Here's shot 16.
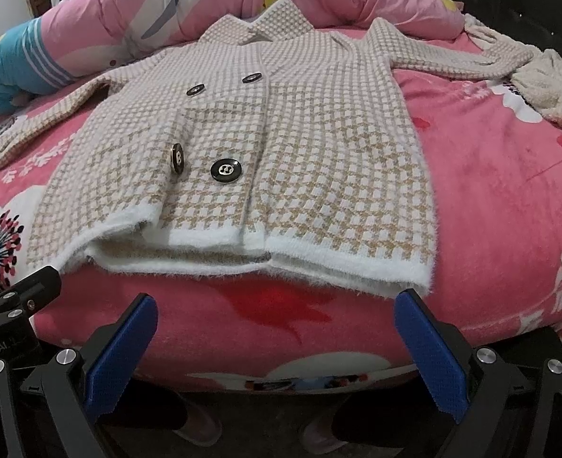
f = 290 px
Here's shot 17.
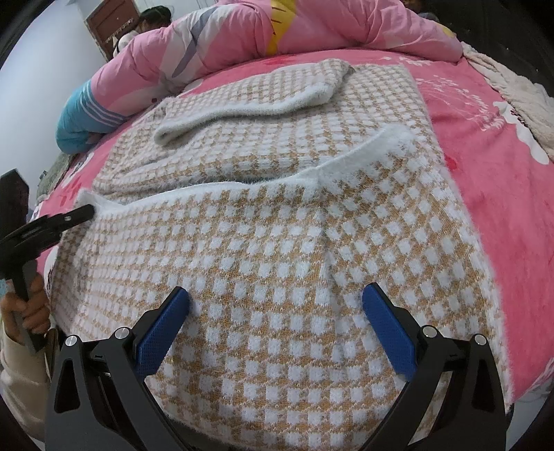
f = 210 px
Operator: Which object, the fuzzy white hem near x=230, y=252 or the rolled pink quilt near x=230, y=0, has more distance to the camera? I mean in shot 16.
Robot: The rolled pink quilt
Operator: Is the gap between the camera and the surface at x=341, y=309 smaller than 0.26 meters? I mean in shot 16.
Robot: Yes
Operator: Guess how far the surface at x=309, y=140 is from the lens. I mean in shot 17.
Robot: Around 0.143 meters
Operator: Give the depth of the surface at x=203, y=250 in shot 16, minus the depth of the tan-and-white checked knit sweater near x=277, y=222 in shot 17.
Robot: 0.075 meters
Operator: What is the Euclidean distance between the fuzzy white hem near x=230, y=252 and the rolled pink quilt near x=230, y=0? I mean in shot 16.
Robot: Around 0.651 meters
